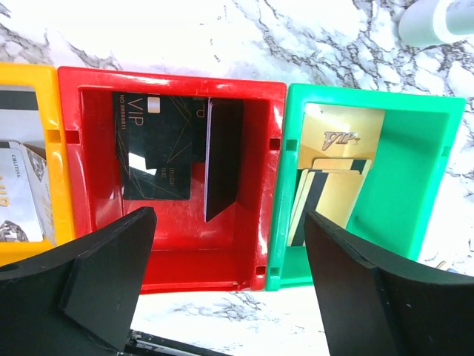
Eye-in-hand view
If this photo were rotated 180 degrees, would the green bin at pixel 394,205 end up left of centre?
Yes.
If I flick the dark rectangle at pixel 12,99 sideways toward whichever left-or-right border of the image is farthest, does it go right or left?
Right.
